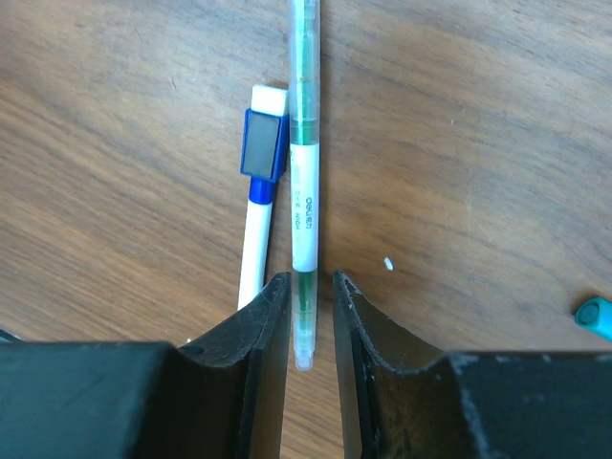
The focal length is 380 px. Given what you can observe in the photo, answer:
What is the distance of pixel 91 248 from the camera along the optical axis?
0.591ft

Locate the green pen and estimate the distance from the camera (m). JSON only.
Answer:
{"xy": [304, 191], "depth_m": 0.130}

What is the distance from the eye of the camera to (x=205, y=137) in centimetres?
14.2

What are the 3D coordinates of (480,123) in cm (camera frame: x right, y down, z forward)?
(5.2, -3.5, 11.7)

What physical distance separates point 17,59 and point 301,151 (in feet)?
0.40

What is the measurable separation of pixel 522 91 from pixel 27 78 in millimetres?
183

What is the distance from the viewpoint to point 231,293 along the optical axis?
0.558 feet

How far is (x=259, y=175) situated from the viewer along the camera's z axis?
5.09 inches

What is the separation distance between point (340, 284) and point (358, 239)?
0.03 metres

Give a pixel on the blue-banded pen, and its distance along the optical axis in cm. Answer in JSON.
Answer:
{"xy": [256, 239], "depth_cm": 14.5}

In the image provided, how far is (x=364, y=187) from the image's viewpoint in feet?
0.44

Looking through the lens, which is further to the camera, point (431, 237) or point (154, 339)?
point (154, 339)

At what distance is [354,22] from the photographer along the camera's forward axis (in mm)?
114

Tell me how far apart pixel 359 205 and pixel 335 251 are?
2.2 cm

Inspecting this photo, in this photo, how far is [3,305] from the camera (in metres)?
0.22

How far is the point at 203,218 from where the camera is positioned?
0.16 meters

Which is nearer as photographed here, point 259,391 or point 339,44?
point 259,391

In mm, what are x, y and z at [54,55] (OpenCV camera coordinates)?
(-99, -69, 143)

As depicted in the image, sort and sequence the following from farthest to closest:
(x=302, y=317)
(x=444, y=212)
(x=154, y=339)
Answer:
(x=154, y=339)
(x=302, y=317)
(x=444, y=212)

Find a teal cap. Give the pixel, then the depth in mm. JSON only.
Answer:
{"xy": [595, 316], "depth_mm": 126}
